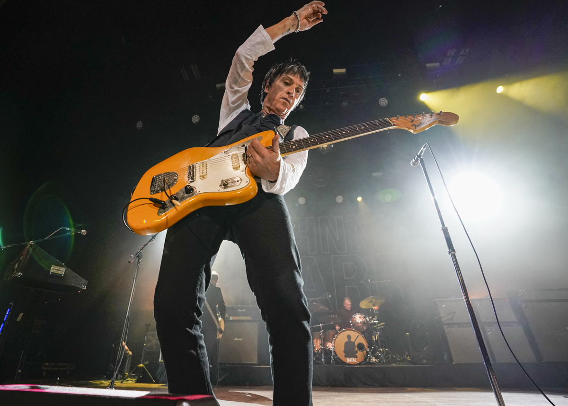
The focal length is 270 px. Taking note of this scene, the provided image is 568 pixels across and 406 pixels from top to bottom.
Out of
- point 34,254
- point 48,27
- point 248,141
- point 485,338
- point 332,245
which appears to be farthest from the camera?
point 332,245

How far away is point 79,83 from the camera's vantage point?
429 cm

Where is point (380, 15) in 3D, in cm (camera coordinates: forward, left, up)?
(432, -155, 301)

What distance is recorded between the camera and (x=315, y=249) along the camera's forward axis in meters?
7.38

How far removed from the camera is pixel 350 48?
4.85 meters

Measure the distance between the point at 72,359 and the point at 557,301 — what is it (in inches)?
342

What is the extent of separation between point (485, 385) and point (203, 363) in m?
4.95

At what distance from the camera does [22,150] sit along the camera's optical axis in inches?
158

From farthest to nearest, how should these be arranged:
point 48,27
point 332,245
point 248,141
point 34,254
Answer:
1. point 332,245
2. point 48,27
3. point 34,254
4. point 248,141

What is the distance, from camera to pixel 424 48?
477 cm

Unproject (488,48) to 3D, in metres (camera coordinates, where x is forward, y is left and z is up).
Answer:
(4.55, -3.47, 2.61)

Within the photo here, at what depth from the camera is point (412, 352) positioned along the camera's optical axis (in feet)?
16.8

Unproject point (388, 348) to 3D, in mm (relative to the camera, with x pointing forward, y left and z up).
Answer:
(5195, -2020, -2812)

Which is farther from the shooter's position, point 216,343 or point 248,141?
point 216,343

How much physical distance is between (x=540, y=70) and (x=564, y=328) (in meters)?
4.28

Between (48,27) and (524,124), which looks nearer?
(48,27)

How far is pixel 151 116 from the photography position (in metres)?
5.37

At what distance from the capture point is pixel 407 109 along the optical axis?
18.6 feet

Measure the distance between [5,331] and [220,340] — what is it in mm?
3066

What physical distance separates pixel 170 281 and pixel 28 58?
4.60 meters

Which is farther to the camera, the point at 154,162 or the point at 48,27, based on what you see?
the point at 154,162

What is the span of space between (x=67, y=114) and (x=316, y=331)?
5.96 metres

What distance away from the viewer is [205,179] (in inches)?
51.7
